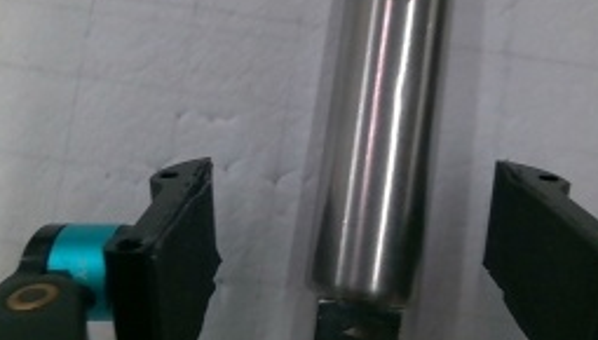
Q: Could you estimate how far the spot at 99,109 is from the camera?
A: The estimated depth of the spot at 99,109 from the camera is 11.4 centimetres.
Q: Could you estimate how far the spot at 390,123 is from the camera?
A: The estimated depth of the spot at 390,123 from the camera is 10.0 centimetres.
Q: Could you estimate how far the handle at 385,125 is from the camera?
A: The estimated depth of the handle at 385,125 from the camera is 10.0 centimetres.
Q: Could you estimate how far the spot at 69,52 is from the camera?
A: The estimated depth of the spot at 69,52 from the camera is 11.5 centimetres.
